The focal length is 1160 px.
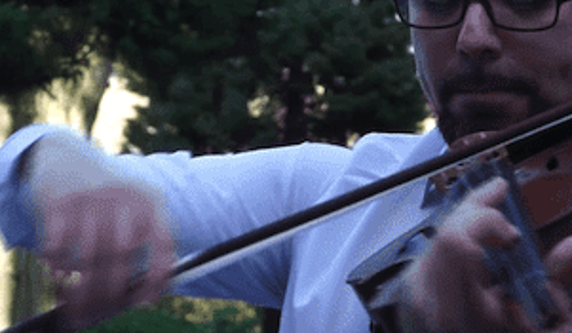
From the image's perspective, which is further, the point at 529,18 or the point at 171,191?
the point at 171,191

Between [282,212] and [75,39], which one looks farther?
[75,39]

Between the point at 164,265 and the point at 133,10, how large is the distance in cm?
722

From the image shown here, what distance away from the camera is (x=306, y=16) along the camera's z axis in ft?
31.3

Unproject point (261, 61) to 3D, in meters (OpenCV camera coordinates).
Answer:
(-0.23, -0.96, 10.63)

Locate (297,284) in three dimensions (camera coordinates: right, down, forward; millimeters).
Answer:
(19, 196, 1941)

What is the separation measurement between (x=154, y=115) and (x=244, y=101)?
3.21 meters

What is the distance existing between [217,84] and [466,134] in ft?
28.4

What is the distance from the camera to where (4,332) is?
1.28 meters

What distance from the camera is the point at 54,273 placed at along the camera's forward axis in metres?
1.43

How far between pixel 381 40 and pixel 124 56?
2.41 meters

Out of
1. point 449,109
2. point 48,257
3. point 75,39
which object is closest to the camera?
point 48,257

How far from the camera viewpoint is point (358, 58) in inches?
390

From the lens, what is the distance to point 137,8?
334 inches

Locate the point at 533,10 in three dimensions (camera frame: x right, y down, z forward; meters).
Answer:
(0.35, -0.22, 1.66)

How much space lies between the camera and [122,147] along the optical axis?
14.7 meters

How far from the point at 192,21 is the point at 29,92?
164 cm

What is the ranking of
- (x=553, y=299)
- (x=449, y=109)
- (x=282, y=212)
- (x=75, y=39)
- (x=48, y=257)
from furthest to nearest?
(x=75, y=39)
(x=282, y=212)
(x=449, y=109)
(x=48, y=257)
(x=553, y=299)

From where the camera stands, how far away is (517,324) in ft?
3.77

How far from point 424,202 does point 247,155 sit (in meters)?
0.42

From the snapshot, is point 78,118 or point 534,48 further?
point 78,118

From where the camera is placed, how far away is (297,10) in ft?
31.0

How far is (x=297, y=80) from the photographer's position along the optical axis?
1048 cm
